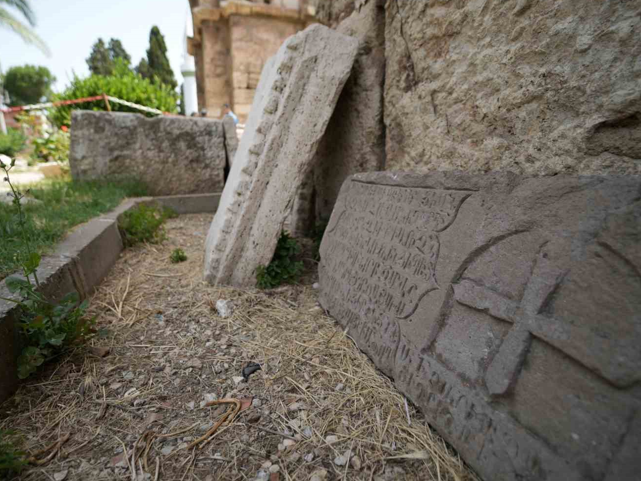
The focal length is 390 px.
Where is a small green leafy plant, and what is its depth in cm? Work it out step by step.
Pixel: (39, 309)
Opposite edges: (3, 162), (55, 354)
Span in pixels = √((55 - 3)² + (354 - 162)²) = 199 px
Physical span ≈ 47.8 cm
Depth = focal length × physical span / span in pixels = 390 × 47.8 / 199 = 93.7 cm
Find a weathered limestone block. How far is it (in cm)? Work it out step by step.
Pixel: (276, 149)
Opposite edges: (221, 281), (325, 27)
Span in pixels = √((325 - 221)² + (281 - 27)²) = 274 px
Physical span ≈ 95.3 cm
Depth = focal length × physical span / span in pixels = 390 × 95.3 / 274 = 135.6 cm
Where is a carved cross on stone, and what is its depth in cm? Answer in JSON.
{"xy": [546, 330], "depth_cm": 66.5}
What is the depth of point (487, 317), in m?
0.769
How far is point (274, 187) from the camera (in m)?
1.358
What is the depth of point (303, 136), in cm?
135.0
